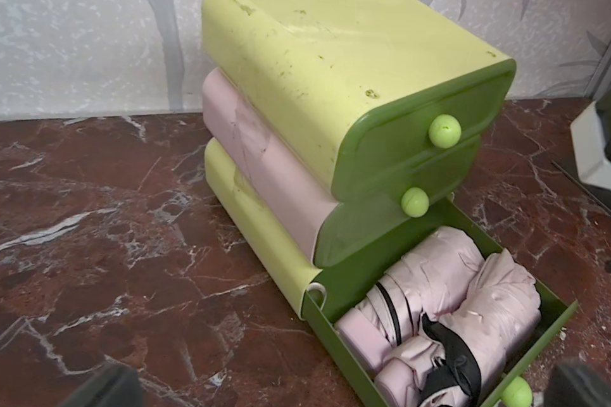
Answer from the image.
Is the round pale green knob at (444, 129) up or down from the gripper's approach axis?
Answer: down
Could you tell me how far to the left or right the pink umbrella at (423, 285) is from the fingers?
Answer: 72 mm to the right
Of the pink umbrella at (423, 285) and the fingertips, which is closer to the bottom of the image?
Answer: the fingertips
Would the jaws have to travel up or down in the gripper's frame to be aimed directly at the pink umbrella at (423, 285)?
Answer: down
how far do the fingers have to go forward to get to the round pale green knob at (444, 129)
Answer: 220 mm
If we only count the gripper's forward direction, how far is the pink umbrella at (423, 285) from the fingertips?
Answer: 223 mm
